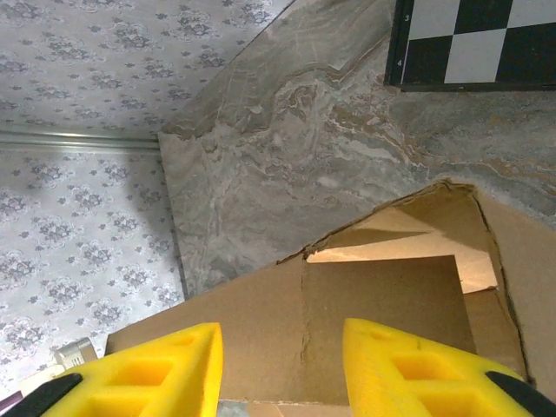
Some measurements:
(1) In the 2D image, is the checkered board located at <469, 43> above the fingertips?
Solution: Yes.
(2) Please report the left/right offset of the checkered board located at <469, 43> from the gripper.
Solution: 159 millimetres to the right.
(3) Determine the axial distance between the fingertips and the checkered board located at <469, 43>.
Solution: 242 millimetres.
